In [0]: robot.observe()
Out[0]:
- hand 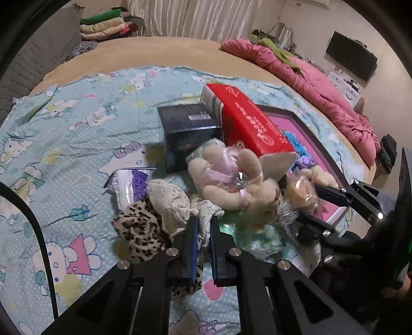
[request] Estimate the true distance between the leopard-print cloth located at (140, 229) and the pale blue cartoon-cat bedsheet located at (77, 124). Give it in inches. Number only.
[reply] 10.8
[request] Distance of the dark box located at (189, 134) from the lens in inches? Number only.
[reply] 7.3
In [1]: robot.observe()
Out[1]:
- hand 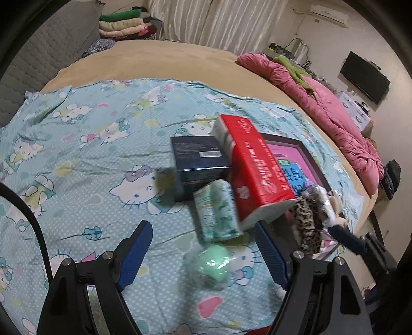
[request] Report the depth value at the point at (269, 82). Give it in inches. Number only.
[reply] 33.4
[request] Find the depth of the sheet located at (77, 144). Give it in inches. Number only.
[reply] 9.2
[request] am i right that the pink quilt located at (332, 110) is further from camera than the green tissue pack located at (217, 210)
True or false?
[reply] True
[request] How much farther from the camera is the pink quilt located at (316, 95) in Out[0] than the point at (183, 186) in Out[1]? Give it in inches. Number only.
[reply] 15.5
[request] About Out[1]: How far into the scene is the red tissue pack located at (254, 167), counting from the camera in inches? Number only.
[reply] 7.7
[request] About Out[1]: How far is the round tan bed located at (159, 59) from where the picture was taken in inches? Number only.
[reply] 24.2
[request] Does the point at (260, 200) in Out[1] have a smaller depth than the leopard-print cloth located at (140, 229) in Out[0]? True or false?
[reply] False
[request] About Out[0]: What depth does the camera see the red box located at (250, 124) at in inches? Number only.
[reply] 7.0
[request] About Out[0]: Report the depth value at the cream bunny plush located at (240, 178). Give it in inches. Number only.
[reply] 5.5
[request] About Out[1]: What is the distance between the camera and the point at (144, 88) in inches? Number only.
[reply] 15.7
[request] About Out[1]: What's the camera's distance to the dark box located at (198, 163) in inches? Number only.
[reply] 8.1
